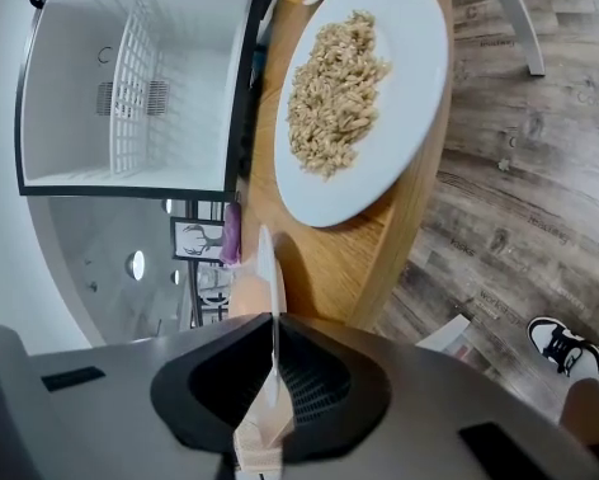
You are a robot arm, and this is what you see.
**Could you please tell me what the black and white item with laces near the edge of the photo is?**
It is a sneaker on a person's foot.

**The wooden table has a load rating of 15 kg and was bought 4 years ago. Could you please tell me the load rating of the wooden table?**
The wooden table has a load rating of 15 kg.

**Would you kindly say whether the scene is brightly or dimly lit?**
Brightly lit

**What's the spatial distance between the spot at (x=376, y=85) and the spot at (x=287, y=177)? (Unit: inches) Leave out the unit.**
3.6

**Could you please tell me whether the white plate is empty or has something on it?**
It has food on it

